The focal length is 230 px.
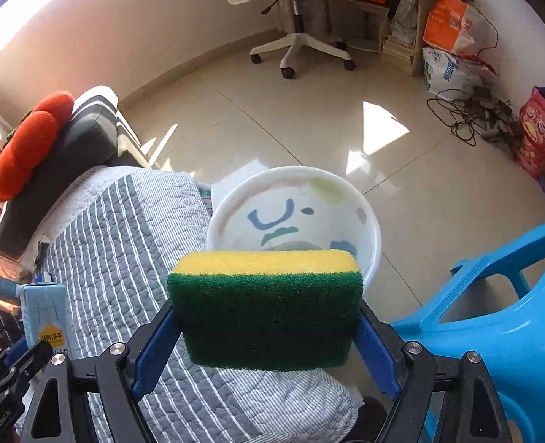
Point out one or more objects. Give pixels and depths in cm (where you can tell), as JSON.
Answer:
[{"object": "blue plastic stool", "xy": [500, 313]}, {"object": "yellow-and-green sponge", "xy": [266, 313], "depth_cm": 9.3}, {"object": "carton", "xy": [44, 313]}, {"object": "white plastic bin", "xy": [340, 199], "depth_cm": 27.9}]

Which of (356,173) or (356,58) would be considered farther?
(356,58)

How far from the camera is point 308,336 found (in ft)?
0.312

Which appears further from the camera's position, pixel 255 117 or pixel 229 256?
pixel 255 117

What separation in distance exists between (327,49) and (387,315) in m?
1.177

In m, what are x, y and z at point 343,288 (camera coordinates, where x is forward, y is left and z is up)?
(0.090, -0.029, -0.027)

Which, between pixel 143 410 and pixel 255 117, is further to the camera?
pixel 255 117

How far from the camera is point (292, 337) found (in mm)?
95

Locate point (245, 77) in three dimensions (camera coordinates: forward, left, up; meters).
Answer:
(1.041, 0.134, 0.747)

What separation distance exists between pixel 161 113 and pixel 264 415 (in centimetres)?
127.8

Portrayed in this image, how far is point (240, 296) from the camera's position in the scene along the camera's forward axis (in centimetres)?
9.2

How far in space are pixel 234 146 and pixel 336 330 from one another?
0.770 metres

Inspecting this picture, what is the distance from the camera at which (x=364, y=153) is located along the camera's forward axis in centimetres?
67.4

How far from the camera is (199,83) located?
111.2 cm

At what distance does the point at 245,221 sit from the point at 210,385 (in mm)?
211

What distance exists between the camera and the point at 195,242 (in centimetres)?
30.8

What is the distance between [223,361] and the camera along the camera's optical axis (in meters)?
0.101

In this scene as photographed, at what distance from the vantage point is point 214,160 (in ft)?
2.501
